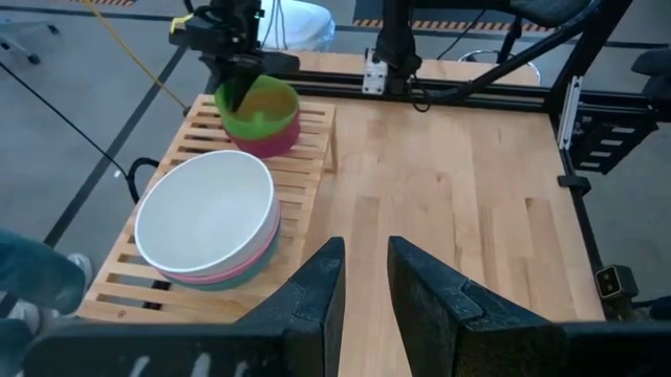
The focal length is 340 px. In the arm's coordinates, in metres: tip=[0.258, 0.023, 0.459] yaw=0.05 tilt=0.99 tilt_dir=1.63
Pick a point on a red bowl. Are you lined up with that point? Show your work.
Red bowl: at (274, 146)
Where the gripper would land if lowered straight down: below the picture
Error right in the picture ≈ -0.109 m
Error up in the picture ≈ 0.295 m
Picture right, in the arm's axes = (cos(yaw), sin(yaw)) = (cos(0.05), sin(0.05)) = (0.999, 0.050)
Picture up, in the arm's axes = (-sin(yaw), cos(yaw)) = (-0.050, 0.999)
Move = error right × picture right + error up × picture up = -0.109 × (0.999, 0.050) + 0.295 × (-0.050, 0.999) = (-0.124, 0.289) m
Goal = tip + move = (0.258, 0.023) + (-0.124, 0.289) = (0.134, 0.312) m
Distance to move = √((-0.124)² + 0.289²) = 0.314 m
Lined up (within 0.02 m)? 0.314 ≥ 0.02, so no
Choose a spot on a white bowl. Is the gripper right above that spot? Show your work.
White bowl: at (208, 211)
Where the gripper would land if lowered straight down: below the picture
Error right in the picture ≈ -0.173 m
Error up in the picture ≈ 0.174 m
Picture right, in the arm's axes = (cos(yaw), sin(yaw)) = (cos(0.05), sin(0.05)) = (0.999, 0.050)
Picture up, in the arm's axes = (-sin(yaw), cos(yaw)) = (-0.050, 0.999)
Move = error right × picture right + error up × picture up = -0.173 × (0.999, 0.050) + 0.174 × (-0.050, 0.999) = (-0.182, 0.165) m
Goal = tip + move = (0.258, 0.023) + (-0.182, 0.165) = (0.076, 0.188) m
Distance to move = √((-0.182)² + 0.165²) = 0.246 m
Lined up (within 0.02 m)? 0.246 ≥ 0.02, so no
